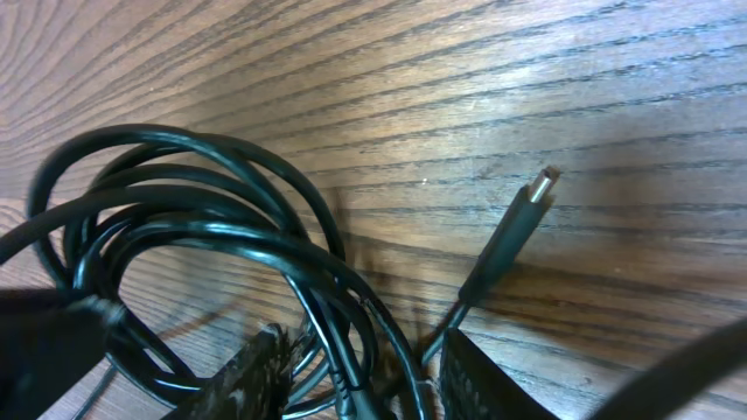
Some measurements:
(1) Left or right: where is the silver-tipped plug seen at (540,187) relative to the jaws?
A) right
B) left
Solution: A)
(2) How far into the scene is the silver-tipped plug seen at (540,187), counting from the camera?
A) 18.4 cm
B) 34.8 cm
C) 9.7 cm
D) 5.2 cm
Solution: C)
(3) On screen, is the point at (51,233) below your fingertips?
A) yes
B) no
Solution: B)
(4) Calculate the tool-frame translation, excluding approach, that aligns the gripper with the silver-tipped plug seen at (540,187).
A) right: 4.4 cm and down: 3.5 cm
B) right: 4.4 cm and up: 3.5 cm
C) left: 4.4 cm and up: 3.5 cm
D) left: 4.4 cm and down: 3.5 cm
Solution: B)
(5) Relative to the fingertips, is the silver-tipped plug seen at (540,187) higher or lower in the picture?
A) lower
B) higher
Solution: B)
